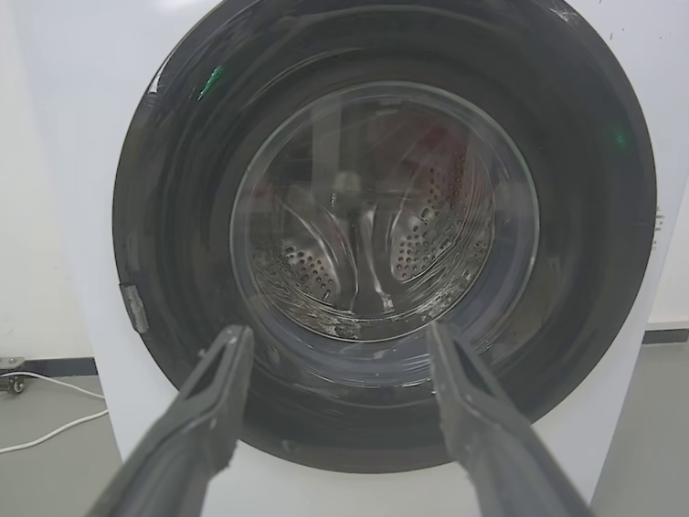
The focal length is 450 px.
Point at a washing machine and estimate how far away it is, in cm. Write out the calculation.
Pixel: (358, 164)
Edge pixels: (73, 281), (656, 281)
Size in pixels = 656 − 73 = 583 px
Actual size ≈ 59.2 cm
Depth = focal length × actual size ÷ size in pixels = 450 × 59.2 ÷ 583 = 45.7 cm
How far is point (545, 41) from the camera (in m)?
0.338
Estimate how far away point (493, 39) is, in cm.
34.2
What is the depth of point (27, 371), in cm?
112.2
